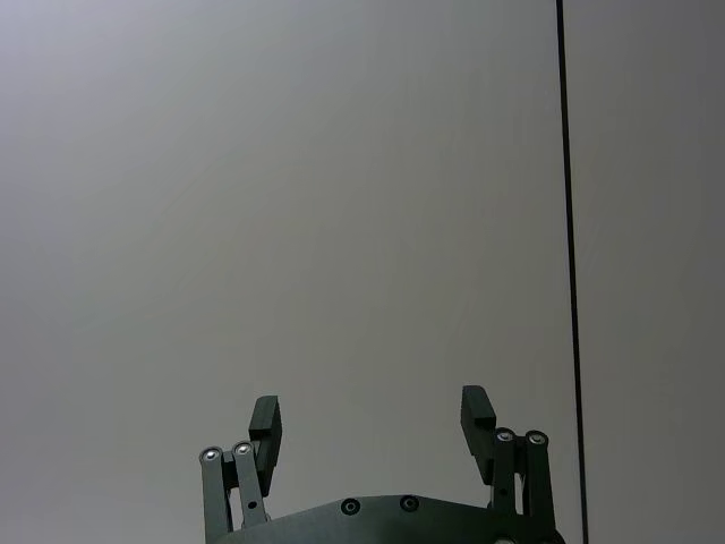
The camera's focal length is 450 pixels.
**Which one is less deep in the scene, the spot at pixel (127, 351) or the spot at pixel (506, 101)?**
the spot at pixel (506, 101)

**What's the depth of the spot at pixel (206, 133) in this frame (centimetres)?**
40.9 cm

**From the spot at pixel (206, 133), how far is the spot at pixel (692, 484) (centimetres)?**
48.6 cm

**distance from camera to the spot at pixel (85, 213) (centimetres)?**
46.9 cm

